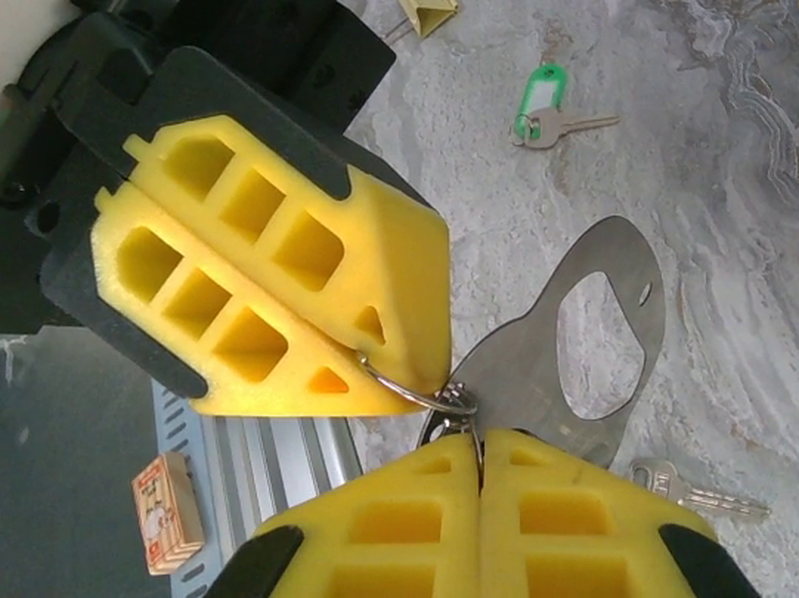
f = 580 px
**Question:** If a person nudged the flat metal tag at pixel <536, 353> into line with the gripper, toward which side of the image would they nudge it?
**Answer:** left

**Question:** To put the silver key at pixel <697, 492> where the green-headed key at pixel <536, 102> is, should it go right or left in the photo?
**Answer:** left

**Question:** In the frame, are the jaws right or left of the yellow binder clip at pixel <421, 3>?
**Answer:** right

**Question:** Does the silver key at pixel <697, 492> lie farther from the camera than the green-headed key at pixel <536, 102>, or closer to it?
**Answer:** closer

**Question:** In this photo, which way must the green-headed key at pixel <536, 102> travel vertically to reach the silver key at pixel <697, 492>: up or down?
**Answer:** down

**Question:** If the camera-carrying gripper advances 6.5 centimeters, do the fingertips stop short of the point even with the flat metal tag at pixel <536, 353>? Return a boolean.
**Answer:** true

